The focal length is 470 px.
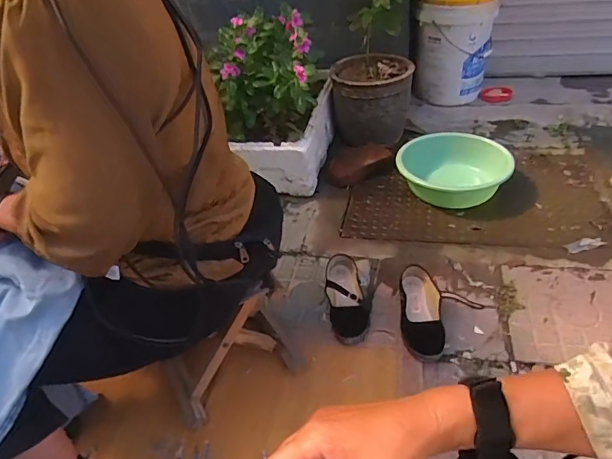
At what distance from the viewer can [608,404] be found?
1.035ft

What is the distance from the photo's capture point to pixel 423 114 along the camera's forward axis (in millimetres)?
1848

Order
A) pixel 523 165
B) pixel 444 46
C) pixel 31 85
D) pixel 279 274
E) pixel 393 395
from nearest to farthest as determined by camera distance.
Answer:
pixel 31 85
pixel 393 395
pixel 279 274
pixel 523 165
pixel 444 46

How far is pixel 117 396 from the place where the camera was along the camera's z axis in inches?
39.95

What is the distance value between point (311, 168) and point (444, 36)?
726mm

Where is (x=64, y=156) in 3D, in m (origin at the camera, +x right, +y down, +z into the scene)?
(-0.244, -0.074, 0.493)

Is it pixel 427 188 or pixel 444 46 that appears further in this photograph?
pixel 444 46

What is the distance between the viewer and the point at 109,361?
712mm

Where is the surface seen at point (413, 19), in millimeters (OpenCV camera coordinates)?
(390, -760, 1699)

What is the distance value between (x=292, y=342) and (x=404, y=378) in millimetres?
255

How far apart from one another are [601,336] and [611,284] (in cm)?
17.1

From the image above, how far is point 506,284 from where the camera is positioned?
3.708 ft

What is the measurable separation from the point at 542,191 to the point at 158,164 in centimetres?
123.1

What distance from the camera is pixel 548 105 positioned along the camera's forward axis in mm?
1788

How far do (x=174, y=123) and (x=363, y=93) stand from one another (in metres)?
1.076

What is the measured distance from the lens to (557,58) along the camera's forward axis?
1.959 m

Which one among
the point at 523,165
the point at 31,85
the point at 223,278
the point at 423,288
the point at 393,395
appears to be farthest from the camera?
the point at 523,165

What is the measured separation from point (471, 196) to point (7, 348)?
1.134 m

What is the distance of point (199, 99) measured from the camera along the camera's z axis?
0.610 metres

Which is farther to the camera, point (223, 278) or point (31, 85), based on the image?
point (223, 278)

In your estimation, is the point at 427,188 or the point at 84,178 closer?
the point at 84,178

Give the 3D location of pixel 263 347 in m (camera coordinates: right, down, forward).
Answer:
(-0.089, 0.249, 1.010)

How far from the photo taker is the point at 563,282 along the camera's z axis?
1112mm
